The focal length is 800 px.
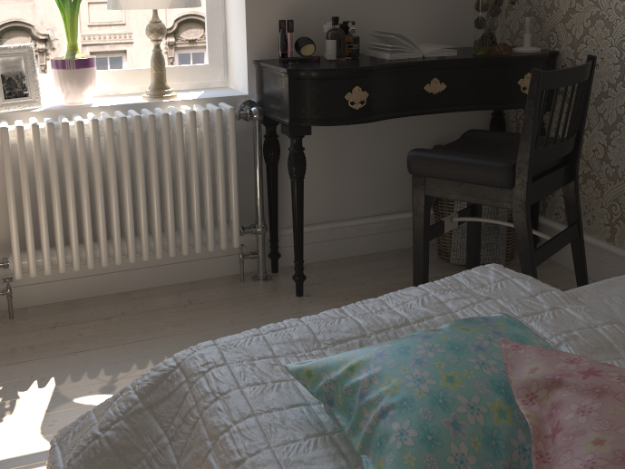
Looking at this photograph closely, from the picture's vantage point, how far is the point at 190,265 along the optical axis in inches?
120

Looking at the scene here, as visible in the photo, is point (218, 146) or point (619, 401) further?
point (218, 146)

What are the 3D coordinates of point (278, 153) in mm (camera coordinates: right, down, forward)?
(-129, -302, 2982)

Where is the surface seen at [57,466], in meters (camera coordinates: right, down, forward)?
(-0.43, 0.38, 1.37)

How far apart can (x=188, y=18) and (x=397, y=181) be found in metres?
1.07

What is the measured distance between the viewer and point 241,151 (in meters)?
3.00

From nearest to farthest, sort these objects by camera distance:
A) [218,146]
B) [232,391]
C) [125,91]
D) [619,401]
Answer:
[619,401] < [232,391] < [218,146] < [125,91]

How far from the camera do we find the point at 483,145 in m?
2.61

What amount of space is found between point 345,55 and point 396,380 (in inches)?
78.3

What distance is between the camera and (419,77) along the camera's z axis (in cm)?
278

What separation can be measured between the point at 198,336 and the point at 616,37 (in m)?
1.73

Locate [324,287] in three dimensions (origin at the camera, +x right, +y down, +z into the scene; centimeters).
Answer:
(4, 19, 299)

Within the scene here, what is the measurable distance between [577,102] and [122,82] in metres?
1.64

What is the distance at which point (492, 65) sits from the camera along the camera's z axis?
9.38 ft

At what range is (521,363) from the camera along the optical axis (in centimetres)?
100

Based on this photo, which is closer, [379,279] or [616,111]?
[616,111]

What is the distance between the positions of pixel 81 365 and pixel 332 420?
1.46 m

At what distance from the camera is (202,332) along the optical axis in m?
2.64

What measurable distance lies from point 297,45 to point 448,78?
556mm

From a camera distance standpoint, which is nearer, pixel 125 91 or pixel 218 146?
pixel 218 146

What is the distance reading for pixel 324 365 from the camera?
114cm

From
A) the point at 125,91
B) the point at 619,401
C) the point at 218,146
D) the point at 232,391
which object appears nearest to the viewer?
the point at 619,401

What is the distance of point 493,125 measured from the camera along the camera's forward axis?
11.0 feet
